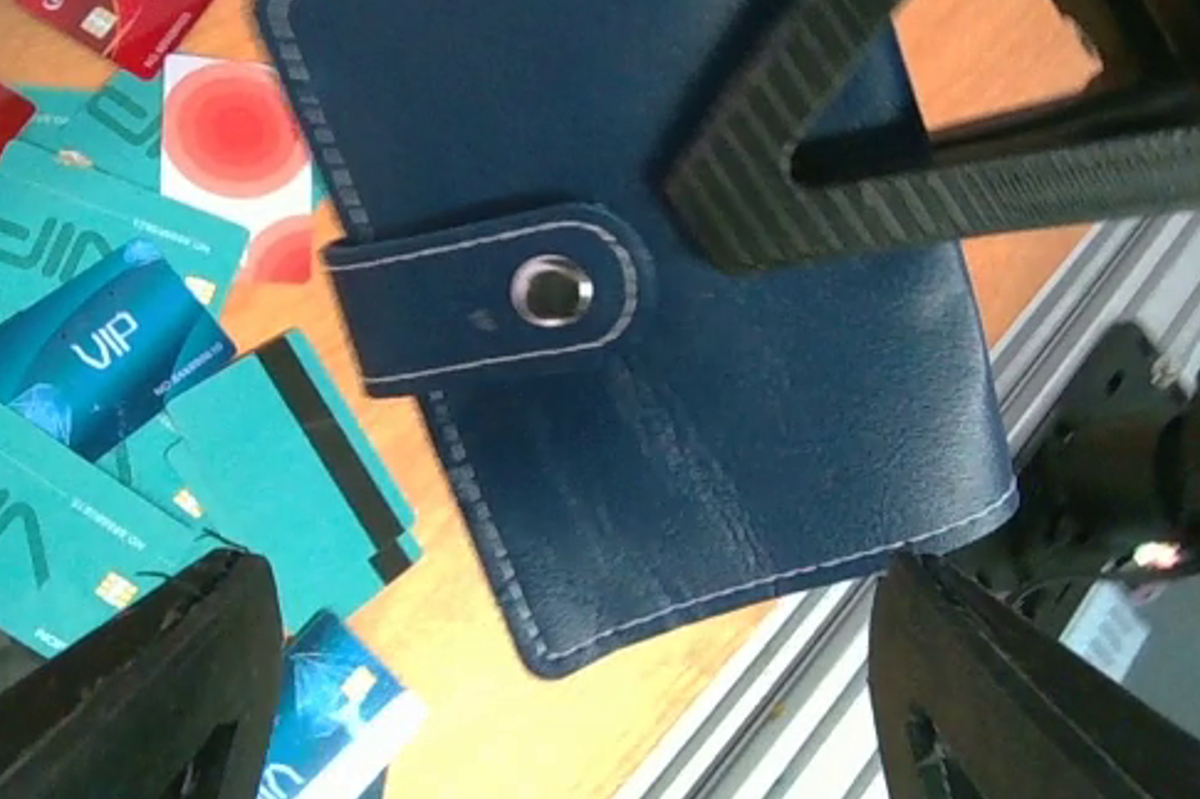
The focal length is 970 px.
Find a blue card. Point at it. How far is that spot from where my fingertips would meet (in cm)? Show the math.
Where the fingertips would meet: pixel (575, 605), depth ≈ 9.5 cm
Blue card: pixel (90, 362), depth ≈ 32.7 cm
Forward = object depth - fingertip depth = 32.7 - 9.5 = 23.2 cm
Right of the fingertips ≈ -16.3 cm
Down from the fingertips ≈ 0.0 cm
Total distance = sqrt(forward^2 + right^2 + down^2) = sqrt(23.2^2 + (-16.3)^2 + 0.0^2) = 28.4 cm
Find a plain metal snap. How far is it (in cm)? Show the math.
Location: (552, 288)
Opposite edges: (510, 291), (592, 291)
Span in pixels = 592 - 510 = 82 px
Actual span ≈ 1.1 cm
Distance = focal length * actual span / span in pixels = 970 * 1.1 / 82 = 13.0 cm
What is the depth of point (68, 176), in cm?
33.6
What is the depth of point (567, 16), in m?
0.124
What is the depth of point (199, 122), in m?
0.358
